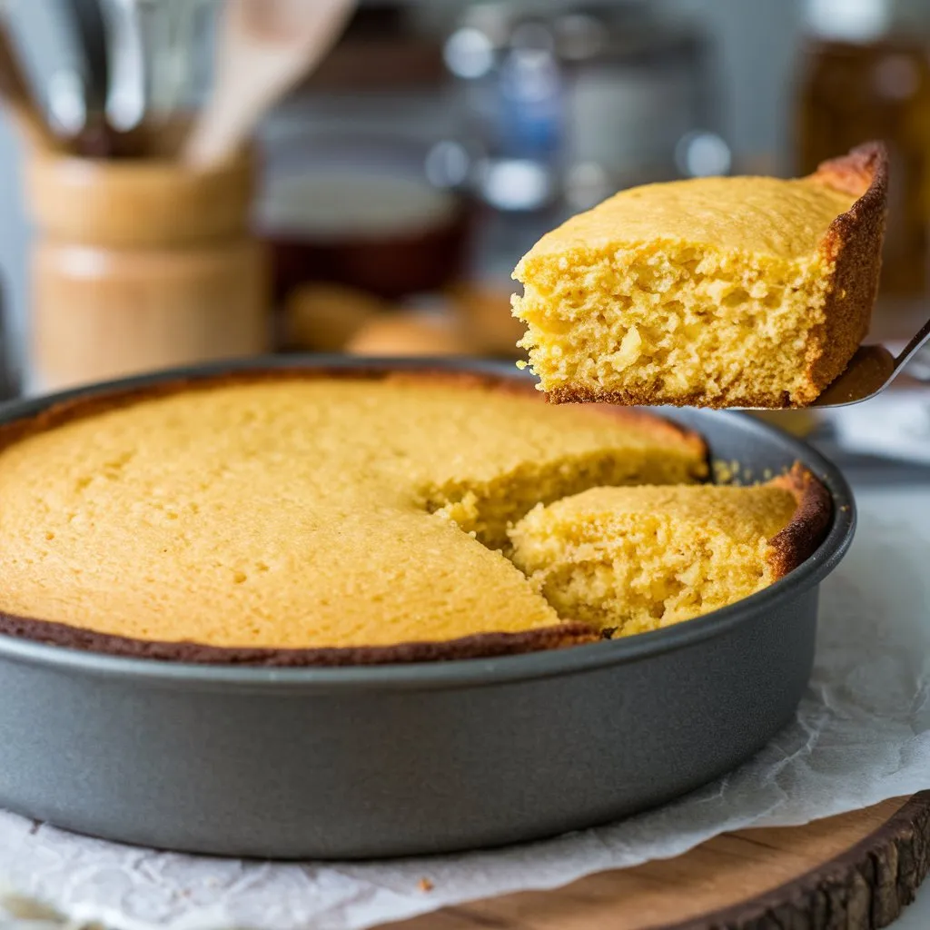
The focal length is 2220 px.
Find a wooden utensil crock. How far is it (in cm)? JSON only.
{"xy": [142, 268], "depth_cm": 113.7}
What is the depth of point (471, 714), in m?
0.67
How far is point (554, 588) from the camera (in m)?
0.81
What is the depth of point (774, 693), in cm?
73.5
